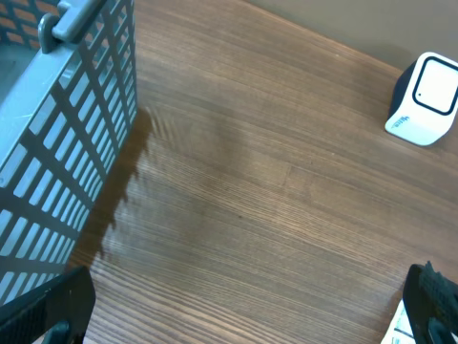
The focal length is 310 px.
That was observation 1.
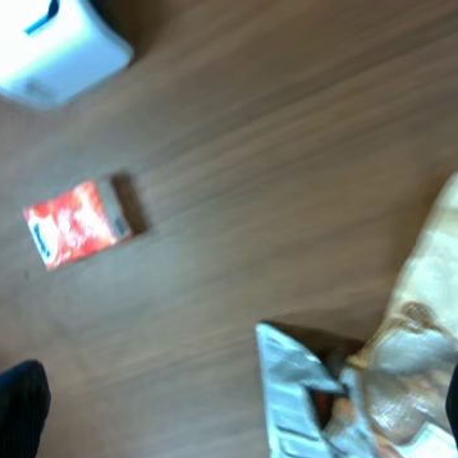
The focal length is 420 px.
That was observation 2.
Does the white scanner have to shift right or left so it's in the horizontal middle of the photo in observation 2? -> Right.
